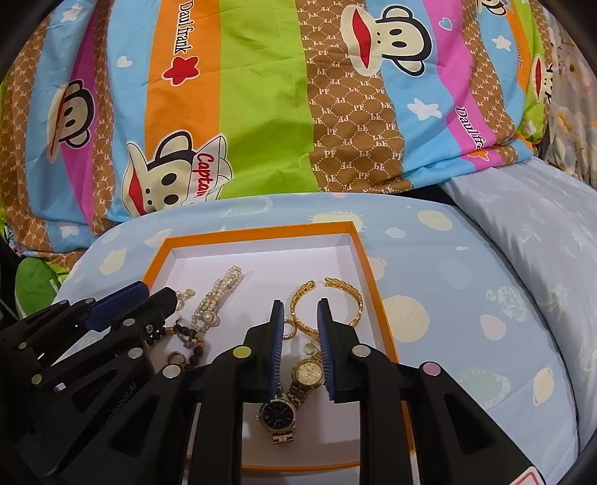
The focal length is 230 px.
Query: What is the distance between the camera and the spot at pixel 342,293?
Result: About 197 mm
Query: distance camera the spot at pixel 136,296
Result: About 132 mm
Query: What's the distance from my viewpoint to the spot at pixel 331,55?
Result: About 284 mm
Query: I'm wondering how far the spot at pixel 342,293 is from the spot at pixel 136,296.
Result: About 167 mm
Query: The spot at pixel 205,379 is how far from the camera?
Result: About 66 mm
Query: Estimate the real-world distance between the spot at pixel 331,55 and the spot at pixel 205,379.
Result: About 443 mm
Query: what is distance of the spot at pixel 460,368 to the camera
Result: About 128 mm
